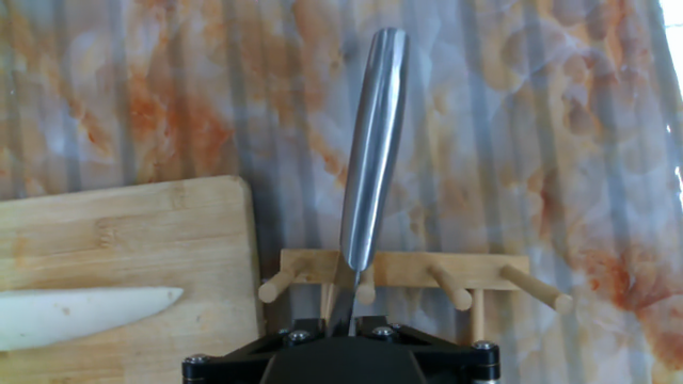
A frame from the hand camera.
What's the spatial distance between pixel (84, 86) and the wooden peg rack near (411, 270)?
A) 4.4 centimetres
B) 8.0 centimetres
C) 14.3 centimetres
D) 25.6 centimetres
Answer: D
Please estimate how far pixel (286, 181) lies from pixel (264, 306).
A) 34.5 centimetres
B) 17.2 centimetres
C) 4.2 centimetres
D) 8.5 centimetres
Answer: D
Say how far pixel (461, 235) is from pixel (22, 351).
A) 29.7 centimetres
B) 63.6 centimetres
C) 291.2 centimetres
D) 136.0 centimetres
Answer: A
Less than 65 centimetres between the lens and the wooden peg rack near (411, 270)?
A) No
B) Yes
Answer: B
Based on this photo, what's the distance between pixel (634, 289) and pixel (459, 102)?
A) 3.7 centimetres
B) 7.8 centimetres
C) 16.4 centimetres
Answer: C
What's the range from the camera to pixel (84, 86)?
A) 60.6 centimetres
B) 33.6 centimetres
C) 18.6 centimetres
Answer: B
